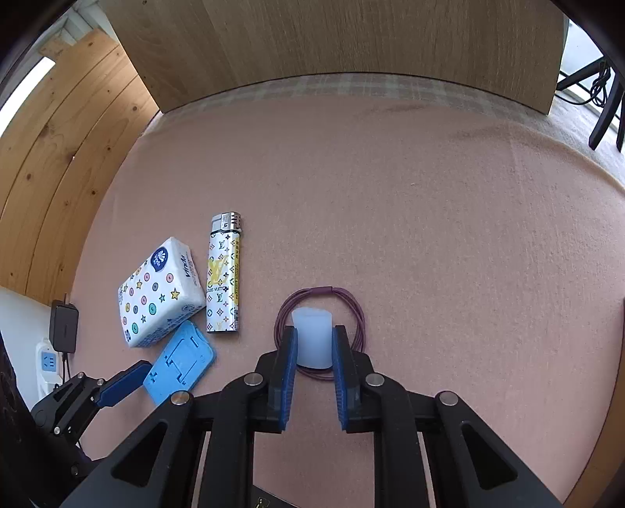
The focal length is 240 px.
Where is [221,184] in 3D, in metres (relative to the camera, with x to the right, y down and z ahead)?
(-0.078, -0.073, 0.183)

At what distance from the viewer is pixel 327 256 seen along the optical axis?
0.465ft

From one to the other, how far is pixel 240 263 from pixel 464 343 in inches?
5.77

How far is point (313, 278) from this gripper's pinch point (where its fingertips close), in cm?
3.5

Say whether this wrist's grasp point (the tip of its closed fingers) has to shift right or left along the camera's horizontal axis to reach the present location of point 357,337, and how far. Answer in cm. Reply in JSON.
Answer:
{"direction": "right", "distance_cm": 2.2}

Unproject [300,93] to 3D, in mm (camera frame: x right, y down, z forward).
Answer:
(-13, -181, 197)

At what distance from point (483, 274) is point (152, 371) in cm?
23.7

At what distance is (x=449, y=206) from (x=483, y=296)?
58 millimetres

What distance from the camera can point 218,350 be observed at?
0.471 feet

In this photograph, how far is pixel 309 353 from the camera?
0.12 m

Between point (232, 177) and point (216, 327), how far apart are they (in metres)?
0.12

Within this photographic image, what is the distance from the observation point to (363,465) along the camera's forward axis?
4.03 inches

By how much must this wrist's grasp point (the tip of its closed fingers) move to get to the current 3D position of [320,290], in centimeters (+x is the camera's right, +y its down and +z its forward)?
(0.3, -2.6, 0.6)

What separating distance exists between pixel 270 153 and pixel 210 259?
0.321ft

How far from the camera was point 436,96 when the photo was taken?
0.520 ft

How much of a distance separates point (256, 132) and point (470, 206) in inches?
7.45

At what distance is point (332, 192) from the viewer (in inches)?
6.03

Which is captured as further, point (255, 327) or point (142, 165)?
point (142, 165)

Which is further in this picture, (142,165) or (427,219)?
(142,165)

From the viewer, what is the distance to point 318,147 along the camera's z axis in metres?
0.17

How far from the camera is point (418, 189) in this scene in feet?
0.45

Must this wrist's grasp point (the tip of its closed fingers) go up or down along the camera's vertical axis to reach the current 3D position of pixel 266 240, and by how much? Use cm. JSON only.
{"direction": "up", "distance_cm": 5.7}

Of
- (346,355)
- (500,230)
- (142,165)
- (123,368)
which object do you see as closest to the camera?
(346,355)

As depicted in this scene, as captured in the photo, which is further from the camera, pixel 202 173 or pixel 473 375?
pixel 202 173

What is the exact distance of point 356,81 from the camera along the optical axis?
0.609 feet

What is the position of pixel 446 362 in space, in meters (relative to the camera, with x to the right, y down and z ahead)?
(0.071, 0.049, 0.108)

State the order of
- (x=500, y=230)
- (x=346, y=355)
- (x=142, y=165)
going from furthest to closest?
(x=142, y=165) → (x=500, y=230) → (x=346, y=355)
